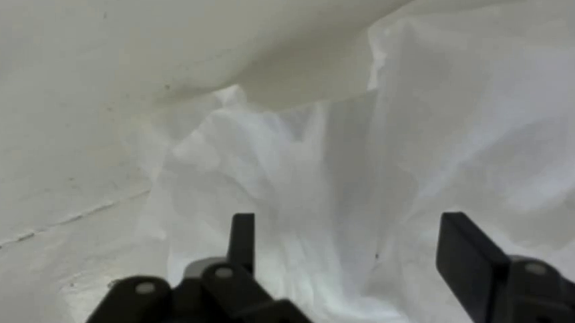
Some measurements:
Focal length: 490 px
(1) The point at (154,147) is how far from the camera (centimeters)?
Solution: 17.1 centimeters.
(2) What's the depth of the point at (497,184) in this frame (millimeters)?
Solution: 181 millimeters.
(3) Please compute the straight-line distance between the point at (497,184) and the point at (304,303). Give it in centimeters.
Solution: 8.4 centimeters.
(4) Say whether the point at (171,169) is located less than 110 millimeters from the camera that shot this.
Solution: No.
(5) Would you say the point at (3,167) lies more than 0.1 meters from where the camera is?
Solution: Yes.
